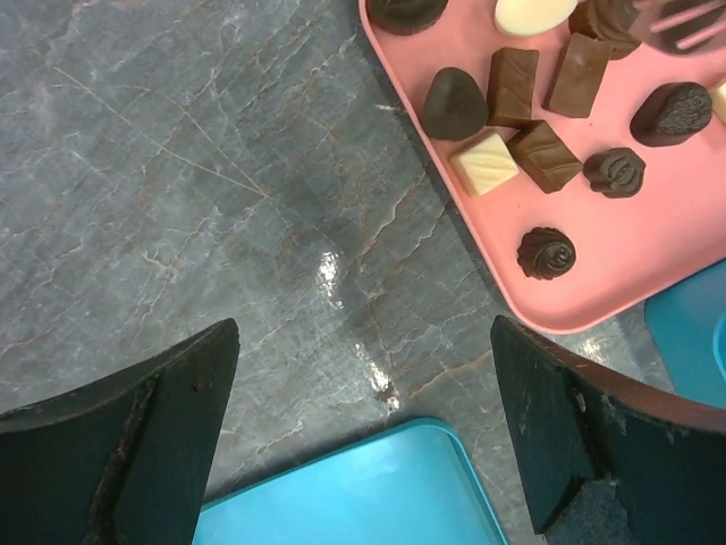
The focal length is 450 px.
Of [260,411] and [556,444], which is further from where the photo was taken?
[260,411]

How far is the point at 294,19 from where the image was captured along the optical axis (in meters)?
0.23

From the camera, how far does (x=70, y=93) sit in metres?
0.23

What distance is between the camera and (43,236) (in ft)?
0.81

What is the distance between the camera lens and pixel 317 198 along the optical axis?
0.791 feet

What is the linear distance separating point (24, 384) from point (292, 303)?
169 mm

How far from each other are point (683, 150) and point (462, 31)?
0.436 ft

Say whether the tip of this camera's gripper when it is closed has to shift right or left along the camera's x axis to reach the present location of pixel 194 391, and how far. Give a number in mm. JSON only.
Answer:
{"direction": "left", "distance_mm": 43}

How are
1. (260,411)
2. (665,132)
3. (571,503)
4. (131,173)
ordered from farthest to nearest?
1. (260,411)
2. (131,173)
3. (665,132)
4. (571,503)

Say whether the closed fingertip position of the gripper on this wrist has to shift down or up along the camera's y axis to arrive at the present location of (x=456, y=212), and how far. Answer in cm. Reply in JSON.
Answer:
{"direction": "up", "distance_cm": 5.2}

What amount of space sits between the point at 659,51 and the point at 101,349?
0.34m

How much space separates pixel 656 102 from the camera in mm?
221

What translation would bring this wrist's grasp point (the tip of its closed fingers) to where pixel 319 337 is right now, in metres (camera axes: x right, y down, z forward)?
(-0.027, 0.018, 0.106)

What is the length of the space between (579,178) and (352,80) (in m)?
0.13

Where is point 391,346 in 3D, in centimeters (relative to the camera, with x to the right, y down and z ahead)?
(1.3, 4.2, 25.6)

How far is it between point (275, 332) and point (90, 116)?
0.15m

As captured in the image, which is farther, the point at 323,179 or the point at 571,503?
the point at 323,179

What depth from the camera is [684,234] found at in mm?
241

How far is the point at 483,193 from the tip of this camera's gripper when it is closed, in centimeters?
11.1

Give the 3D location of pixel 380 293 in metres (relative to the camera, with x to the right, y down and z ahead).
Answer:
(0.006, 0.011, 0.251)

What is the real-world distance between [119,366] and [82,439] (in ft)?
0.72

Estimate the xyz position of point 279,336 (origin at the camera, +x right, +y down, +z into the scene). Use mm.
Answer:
(-52, 36, 255)

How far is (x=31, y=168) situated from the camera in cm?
23.9

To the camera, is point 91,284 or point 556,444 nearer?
point 556,444

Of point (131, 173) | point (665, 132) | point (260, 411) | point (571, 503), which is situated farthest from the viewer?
point (260, 411)

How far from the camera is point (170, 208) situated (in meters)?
0.24

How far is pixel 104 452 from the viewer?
75 mm
